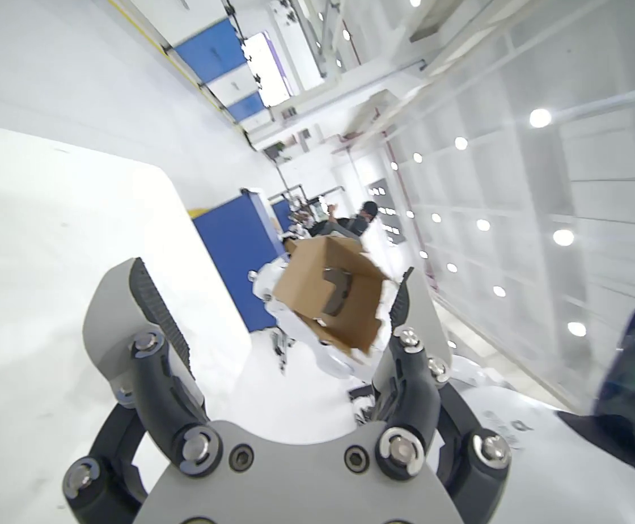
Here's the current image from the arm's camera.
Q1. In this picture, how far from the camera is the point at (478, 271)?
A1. 256.9in.

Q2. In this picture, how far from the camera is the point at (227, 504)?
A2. 1.9in.

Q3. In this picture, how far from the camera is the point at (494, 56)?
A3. 153.9in.

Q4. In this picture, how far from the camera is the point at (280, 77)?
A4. 228.0in.

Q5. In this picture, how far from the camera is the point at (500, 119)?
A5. 169.9in.

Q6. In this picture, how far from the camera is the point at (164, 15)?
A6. 122.3in.

